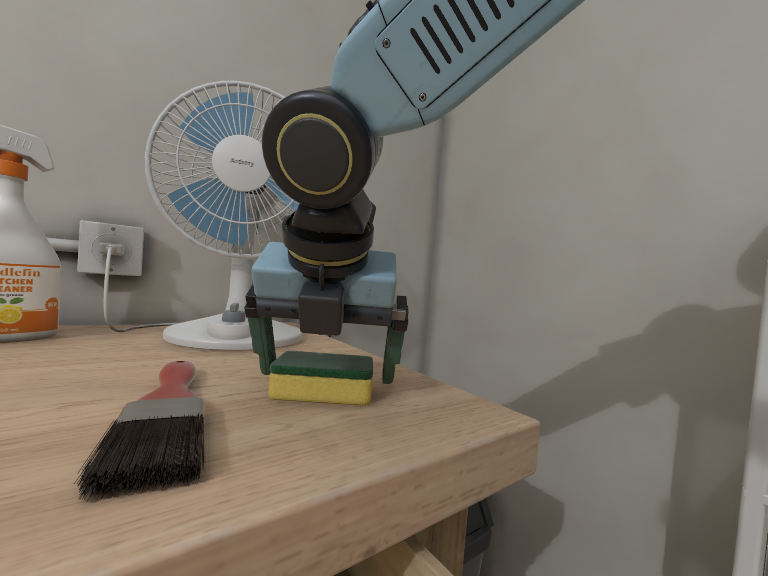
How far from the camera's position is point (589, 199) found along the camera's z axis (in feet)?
2.278

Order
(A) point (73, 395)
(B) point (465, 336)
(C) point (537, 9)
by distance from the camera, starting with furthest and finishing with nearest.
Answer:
(B) point (465, 336) > (A) point (73, 395) > (C) point (537, 9)

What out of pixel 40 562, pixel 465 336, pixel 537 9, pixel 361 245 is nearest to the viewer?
pixel 40 562

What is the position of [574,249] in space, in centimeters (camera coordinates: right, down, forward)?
(39.6, -8.0, 71.3)

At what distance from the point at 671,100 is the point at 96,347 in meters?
0.969

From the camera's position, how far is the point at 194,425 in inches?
8.72

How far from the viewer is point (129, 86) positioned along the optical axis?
59.2 centimetres

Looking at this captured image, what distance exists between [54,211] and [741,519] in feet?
2.886

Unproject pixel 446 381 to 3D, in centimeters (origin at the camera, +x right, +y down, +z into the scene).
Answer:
(17.9, 26.7, 98.0)

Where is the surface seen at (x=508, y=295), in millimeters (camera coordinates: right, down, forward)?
(302, 18, 832)

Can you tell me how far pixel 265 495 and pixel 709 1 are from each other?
91.1 cm

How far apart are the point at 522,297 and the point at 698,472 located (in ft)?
1.355

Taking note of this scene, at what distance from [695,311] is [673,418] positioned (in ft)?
0.596

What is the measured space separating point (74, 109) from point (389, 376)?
26.15 inches

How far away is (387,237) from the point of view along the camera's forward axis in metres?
0.941

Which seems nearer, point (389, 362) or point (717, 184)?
point (389, 362)

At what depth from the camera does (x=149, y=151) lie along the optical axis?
19.26 inches

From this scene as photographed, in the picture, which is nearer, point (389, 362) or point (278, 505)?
point (278, 505)

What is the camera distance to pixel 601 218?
0.675m

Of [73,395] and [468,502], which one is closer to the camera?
[468,502]

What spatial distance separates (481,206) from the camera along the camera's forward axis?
909mm

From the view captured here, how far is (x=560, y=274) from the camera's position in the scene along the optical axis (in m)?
0.734

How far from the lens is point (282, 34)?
73.7 cm
